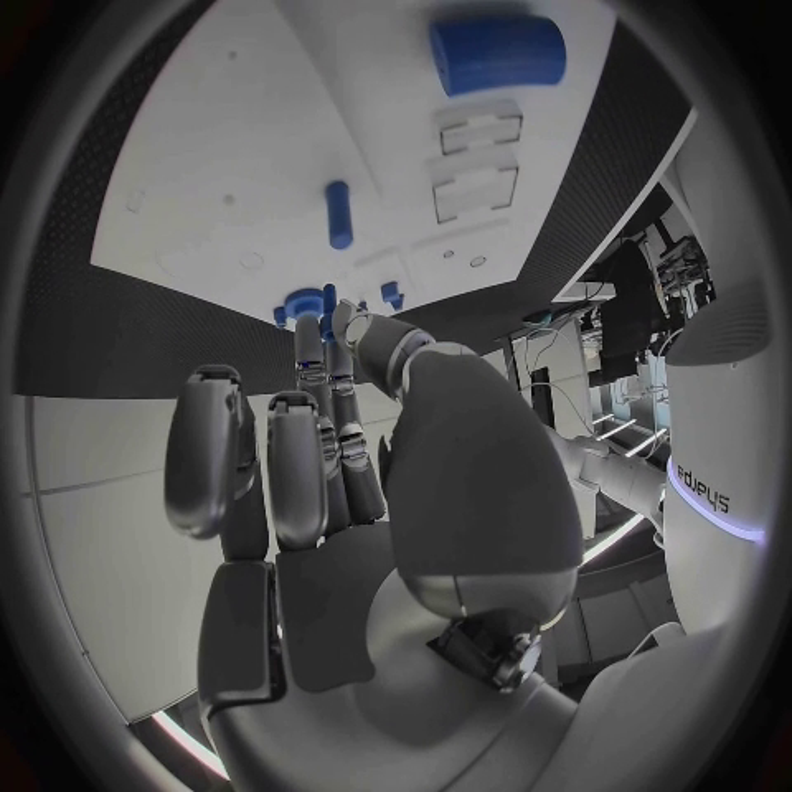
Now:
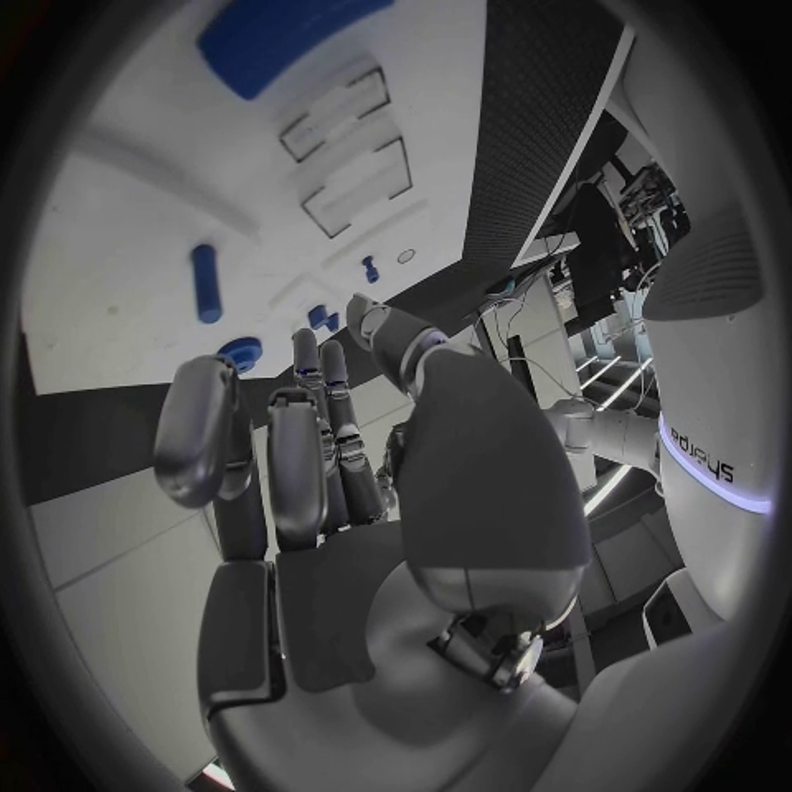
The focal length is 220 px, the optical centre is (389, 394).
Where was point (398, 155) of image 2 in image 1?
[510, 180]
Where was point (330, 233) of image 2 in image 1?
[439, 219]
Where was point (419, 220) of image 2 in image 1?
[498, 234]
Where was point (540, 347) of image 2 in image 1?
[566, 386]
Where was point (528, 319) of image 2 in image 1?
[558, 356]
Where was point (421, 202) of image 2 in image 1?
[505, 220]
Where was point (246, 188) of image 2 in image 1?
[392, 153]
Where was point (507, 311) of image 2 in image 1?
[538, 342]
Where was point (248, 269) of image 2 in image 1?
[357, 223]
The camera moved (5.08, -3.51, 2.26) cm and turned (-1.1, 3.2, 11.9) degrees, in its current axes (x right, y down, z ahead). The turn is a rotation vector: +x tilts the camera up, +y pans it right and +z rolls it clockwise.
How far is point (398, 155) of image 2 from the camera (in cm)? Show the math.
Same point in image 1: (510, 180)
Lens distortion: too large to triangulate
Depth ≈ 10.1 cm
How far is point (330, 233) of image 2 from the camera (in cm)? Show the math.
Same point in image 1: (439, 219)
Lens distortion: too large to triangulate
Depth ≈ 14.0 cm
